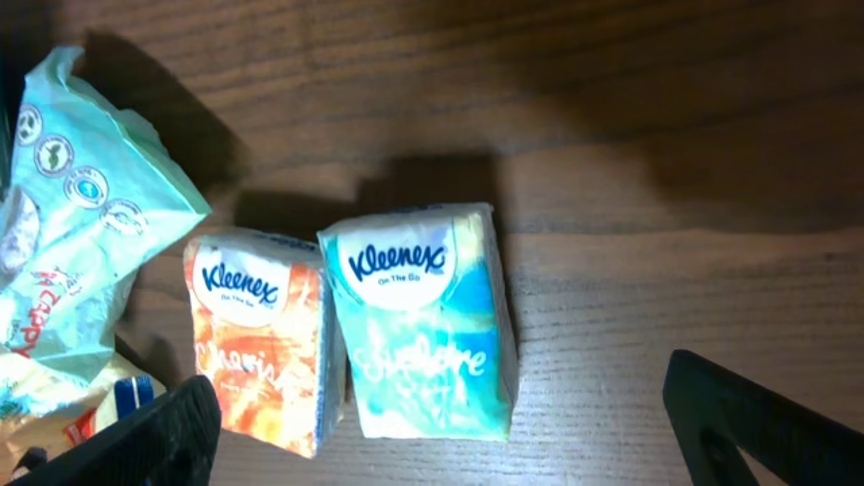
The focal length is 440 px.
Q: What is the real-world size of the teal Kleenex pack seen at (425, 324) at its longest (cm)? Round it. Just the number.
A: 7
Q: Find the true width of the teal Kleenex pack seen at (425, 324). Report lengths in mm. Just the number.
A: 51
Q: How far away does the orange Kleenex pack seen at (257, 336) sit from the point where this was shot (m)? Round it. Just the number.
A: 0.14
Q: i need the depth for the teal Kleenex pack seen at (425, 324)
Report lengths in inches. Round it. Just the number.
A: 5
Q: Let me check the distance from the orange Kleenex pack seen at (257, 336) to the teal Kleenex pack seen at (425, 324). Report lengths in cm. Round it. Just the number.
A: 6
